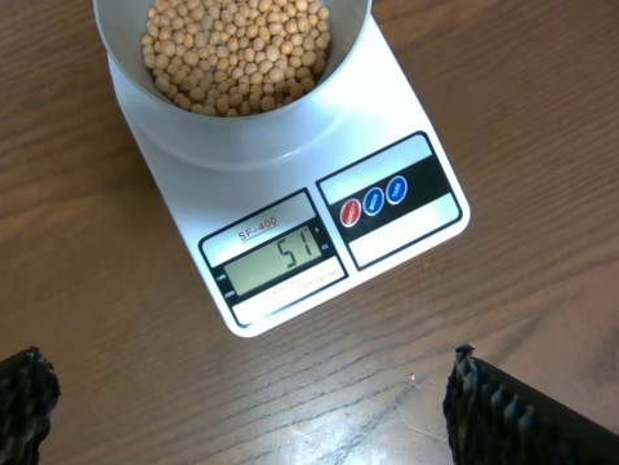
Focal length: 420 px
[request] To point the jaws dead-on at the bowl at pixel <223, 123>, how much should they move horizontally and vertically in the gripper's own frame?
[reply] 1 cm to the left, 3 cm up
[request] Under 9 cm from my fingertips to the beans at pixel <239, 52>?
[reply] no
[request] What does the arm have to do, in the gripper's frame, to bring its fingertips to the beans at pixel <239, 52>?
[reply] 1 cm to the left, 6 cm up, 16 cm forward
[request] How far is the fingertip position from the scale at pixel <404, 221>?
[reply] 17 cm
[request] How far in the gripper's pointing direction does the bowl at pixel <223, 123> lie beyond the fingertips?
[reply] 12 cm
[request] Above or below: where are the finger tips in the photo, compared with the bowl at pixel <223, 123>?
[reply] below
